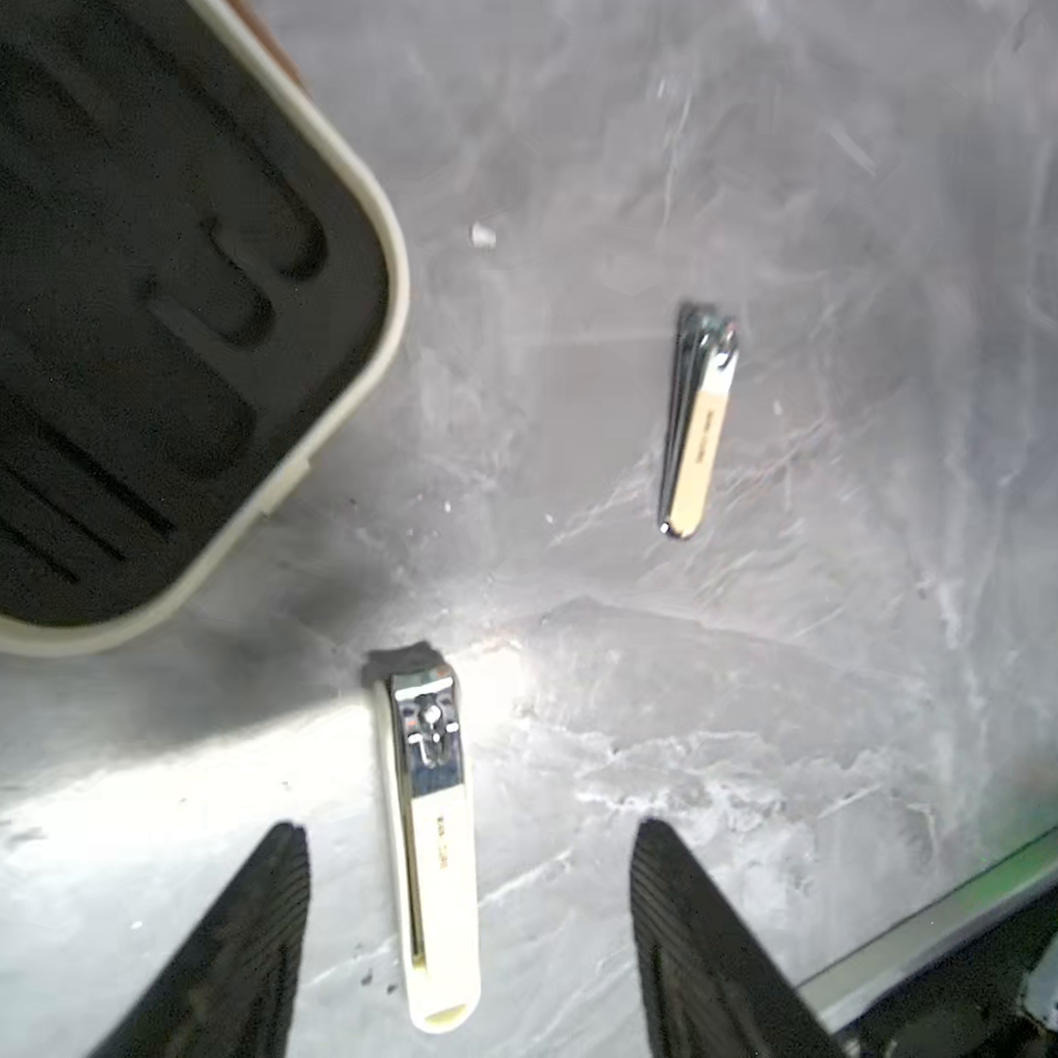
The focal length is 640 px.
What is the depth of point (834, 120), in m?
0.19
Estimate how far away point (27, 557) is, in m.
0.11
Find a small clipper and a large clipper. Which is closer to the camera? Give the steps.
Small clipper: pixel (698, 422), depth ≈ 17.0 cm
Large clipper: pixel (435, 836), depth ≈ 14.8 cm
Compare the depths: 14.8 < 17.0
Closer to the camera: large clipper
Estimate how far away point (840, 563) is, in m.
0.20
